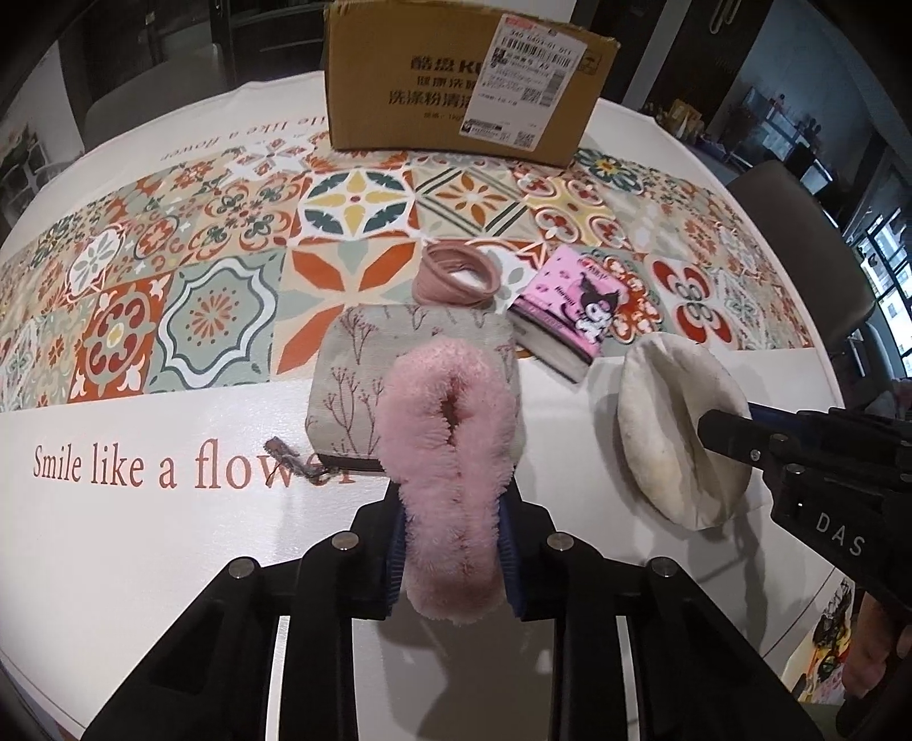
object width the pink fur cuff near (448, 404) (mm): 33
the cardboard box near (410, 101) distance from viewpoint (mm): 213
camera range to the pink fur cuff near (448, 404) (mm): 99
